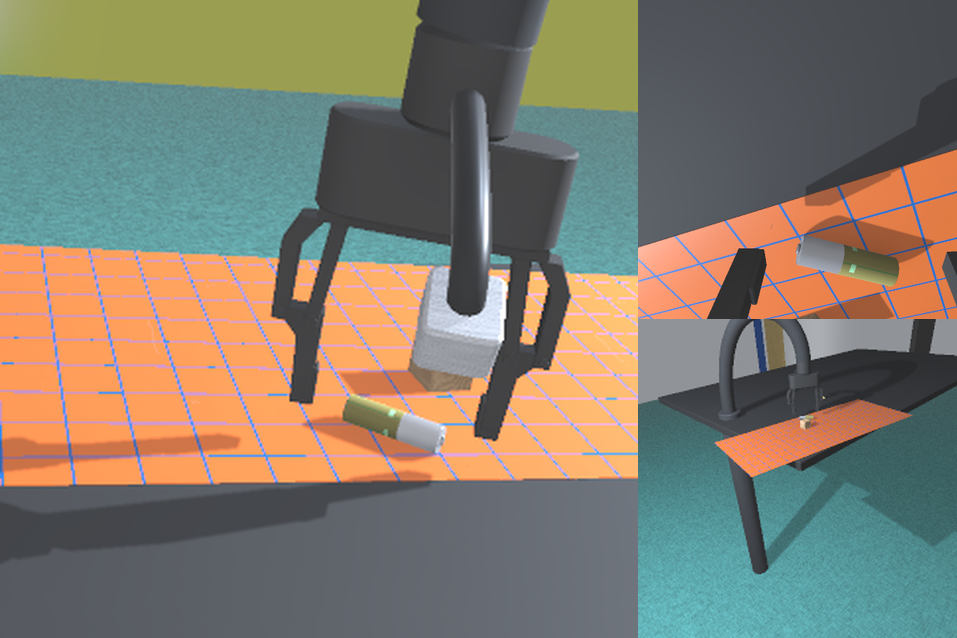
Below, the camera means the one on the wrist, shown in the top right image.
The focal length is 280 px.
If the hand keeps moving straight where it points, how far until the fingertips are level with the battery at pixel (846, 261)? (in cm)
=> 0.7
